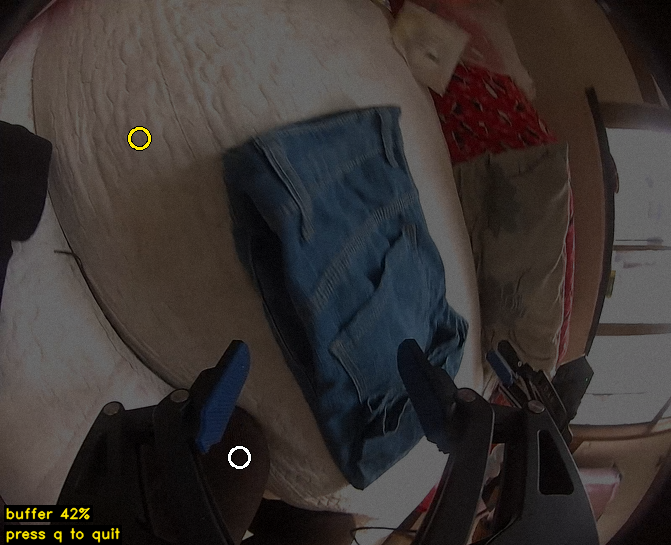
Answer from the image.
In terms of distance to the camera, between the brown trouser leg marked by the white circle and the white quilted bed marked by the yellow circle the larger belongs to the brown trouser leg.
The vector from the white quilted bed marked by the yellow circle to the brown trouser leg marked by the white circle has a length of 24 cm.
